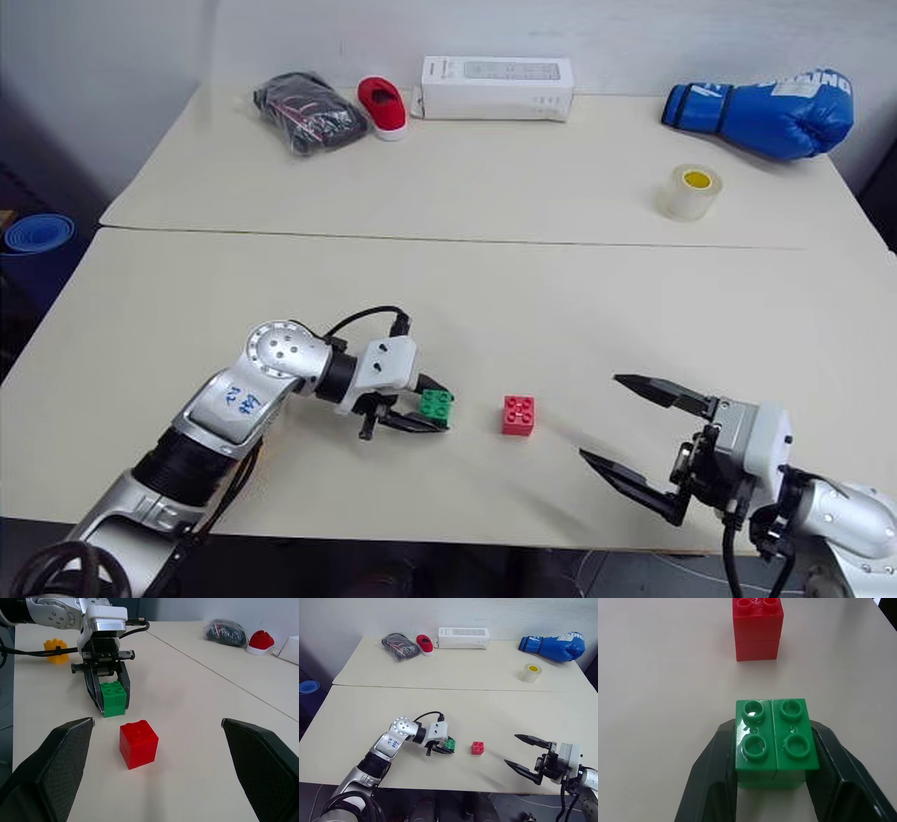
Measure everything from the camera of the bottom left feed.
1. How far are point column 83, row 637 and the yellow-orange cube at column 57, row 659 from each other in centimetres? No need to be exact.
14 cm
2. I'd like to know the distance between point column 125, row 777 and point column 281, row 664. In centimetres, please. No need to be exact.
57 cm
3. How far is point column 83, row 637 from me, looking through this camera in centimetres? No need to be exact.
25 cm
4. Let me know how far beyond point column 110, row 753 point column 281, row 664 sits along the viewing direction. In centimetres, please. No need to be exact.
32 cm
